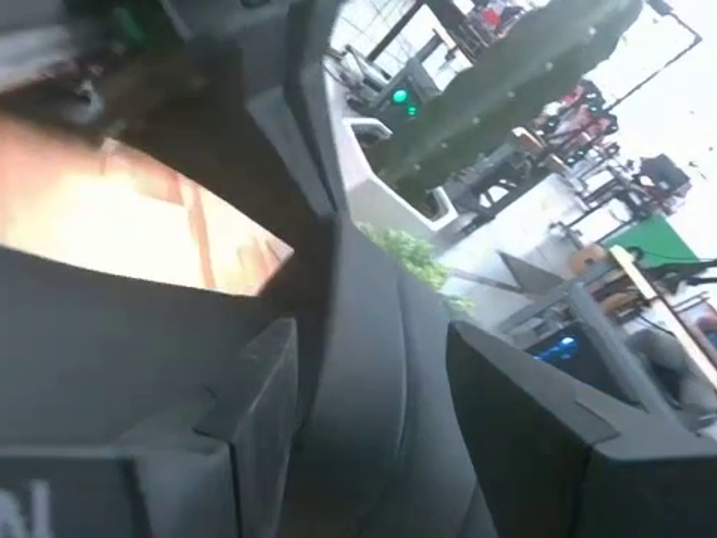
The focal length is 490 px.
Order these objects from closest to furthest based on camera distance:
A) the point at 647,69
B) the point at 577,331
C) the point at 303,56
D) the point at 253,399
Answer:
the point at 253,399
the point at 303,56
the point at 577,331
the point at 647,69

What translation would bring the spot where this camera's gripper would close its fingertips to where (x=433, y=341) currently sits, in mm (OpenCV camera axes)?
(21, 4, 36)

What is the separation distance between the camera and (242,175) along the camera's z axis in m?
0.136

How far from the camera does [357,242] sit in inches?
5.87

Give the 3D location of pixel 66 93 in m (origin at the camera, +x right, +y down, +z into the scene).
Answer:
(-0.230, -0.138, 0.358)

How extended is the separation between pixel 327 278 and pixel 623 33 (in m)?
0.367

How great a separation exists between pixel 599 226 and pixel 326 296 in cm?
432.8

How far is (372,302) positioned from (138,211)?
309 millimetres

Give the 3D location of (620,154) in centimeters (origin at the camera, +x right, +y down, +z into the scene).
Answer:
(199.1, -87.3, 384.7)

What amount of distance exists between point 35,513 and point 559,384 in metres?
0.069

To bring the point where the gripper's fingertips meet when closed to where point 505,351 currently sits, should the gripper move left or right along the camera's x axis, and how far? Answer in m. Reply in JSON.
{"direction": "right", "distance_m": 0.026}

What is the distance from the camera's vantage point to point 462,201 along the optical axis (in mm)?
3328

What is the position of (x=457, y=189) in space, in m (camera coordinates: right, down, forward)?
(0.639, -0.521, 3.213)

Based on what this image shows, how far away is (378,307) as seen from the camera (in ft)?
0.449

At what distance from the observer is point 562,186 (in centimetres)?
411.5

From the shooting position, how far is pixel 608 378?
103.84 inches

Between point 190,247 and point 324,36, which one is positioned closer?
point 324,36

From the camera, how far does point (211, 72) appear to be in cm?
10.9

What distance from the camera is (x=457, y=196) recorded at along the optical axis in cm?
324.4

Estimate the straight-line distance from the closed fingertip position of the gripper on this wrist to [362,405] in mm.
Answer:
16

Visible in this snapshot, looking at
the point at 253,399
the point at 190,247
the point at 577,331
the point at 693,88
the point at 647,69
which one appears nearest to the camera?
the point at 253,399

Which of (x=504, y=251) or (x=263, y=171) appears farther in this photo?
(x=504, y=251)

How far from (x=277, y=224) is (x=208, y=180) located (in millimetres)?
25

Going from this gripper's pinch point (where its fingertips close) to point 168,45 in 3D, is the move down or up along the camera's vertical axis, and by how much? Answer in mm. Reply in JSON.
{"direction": "up", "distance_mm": 65}

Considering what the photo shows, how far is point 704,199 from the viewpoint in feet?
12.323

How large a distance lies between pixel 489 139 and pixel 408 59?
3444 mm

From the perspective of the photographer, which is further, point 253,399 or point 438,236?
point 438,236
